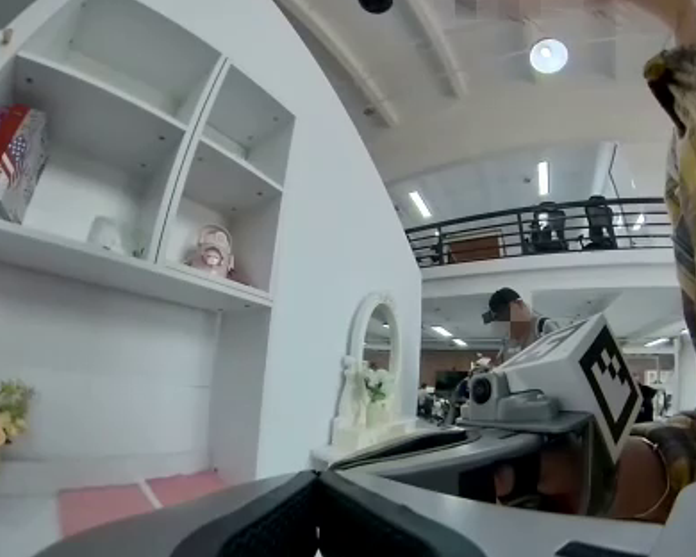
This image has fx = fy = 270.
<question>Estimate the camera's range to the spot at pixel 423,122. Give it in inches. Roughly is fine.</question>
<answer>195 in from the camera.</answer>
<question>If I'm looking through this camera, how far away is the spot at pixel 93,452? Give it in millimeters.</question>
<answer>Roughly 360 mm.</answer>
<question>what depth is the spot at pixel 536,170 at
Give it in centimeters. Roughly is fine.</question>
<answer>It's about 454 cm away.</answer>
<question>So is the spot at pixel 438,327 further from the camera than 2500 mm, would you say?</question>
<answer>yes</answer>
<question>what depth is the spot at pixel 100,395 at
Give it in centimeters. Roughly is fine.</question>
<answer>About 42 cm.</answer>
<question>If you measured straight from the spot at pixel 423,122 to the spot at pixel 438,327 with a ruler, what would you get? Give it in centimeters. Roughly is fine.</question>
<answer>Looks like 393 cm.</answer>
